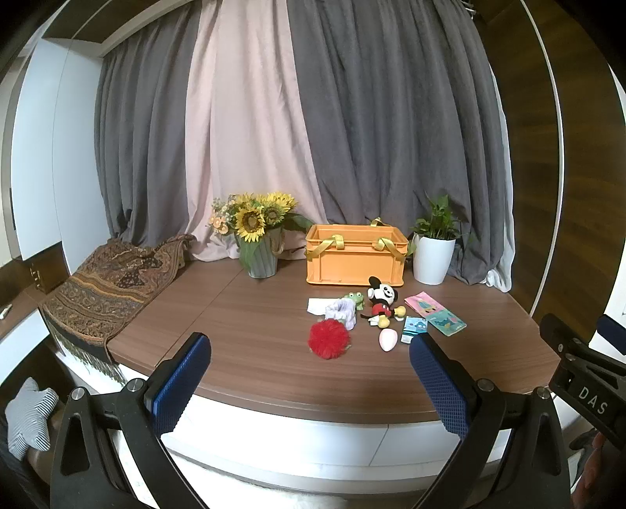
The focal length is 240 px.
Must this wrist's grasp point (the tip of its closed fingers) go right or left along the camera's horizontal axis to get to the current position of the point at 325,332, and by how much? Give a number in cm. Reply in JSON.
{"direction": "right", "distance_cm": 2.8}

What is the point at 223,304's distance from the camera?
622 millimetres

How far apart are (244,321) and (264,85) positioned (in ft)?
2.461

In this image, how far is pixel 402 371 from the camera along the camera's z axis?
1.277 feet

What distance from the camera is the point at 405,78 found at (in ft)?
1.805

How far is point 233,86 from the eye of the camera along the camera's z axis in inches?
24.93

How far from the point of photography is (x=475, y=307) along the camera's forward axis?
0.548 metres

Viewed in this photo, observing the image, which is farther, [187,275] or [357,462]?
[187,275]

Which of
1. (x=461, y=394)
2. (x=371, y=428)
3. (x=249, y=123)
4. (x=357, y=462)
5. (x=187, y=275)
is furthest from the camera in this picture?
(x=187, y=275)

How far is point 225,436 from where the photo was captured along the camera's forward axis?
1.389 feet

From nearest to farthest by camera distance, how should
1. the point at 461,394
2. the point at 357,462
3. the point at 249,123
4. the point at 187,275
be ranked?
the point at 461,394, the point at 357,462, the point at 249,123, the point at 187,275

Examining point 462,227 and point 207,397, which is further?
point 462,227

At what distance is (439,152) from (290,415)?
0.803 m

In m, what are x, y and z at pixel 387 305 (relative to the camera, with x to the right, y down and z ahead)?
(0.183, 0.095, 0.540)

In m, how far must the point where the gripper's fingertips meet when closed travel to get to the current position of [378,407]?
0.293

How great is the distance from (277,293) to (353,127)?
22.48 inches

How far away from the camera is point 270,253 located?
0.732 meters

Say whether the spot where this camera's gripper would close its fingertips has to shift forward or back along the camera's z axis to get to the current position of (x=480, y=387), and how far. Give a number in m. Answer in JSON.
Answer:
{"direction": "back", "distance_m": 0.069}

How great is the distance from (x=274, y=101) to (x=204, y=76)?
330 mm

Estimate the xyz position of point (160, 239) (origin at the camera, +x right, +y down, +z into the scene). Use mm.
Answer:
(-640, -113, 886)

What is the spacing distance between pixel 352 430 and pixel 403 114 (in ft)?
2.704

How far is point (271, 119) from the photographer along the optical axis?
2.264ft

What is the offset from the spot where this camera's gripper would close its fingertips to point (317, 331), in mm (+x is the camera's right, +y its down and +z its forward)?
(15, 85, 296)

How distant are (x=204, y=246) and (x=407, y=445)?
0.966 m

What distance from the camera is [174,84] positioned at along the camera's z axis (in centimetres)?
63.1

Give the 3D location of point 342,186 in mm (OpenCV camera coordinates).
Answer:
(106, -259, 758)

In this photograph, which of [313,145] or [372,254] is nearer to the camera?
[372,254]
